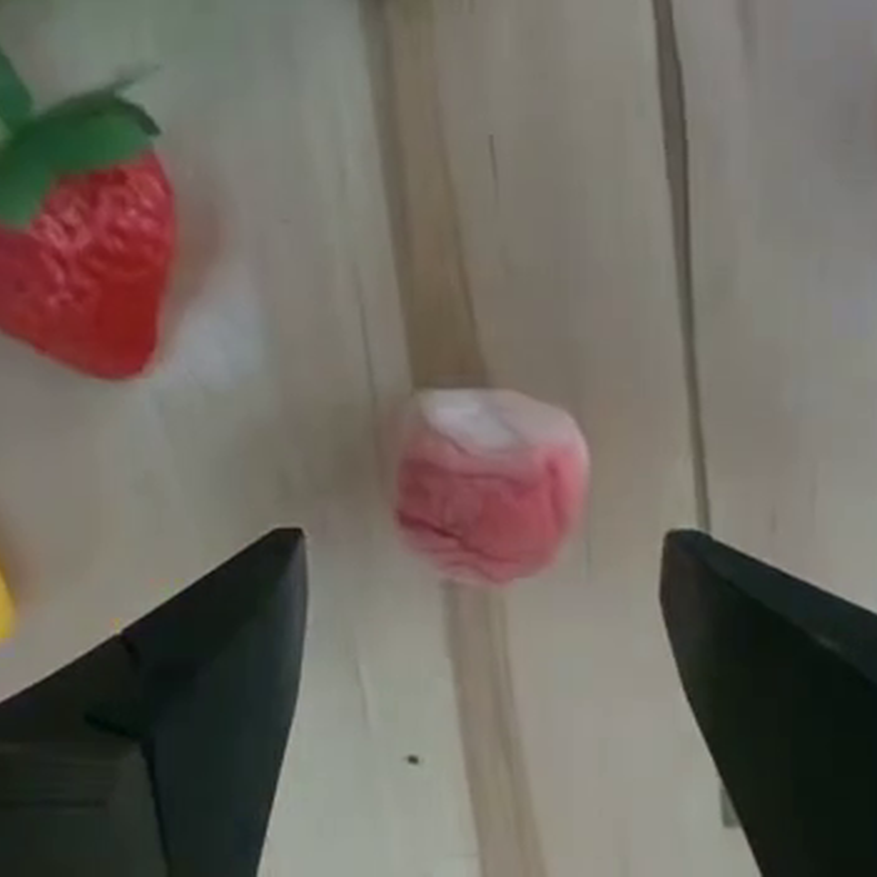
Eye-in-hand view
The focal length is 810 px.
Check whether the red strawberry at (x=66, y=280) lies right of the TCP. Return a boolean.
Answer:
False
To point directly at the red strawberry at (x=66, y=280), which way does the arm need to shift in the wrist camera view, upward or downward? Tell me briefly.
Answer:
Go up to aim at the red strawberry at (x=66, y=280).
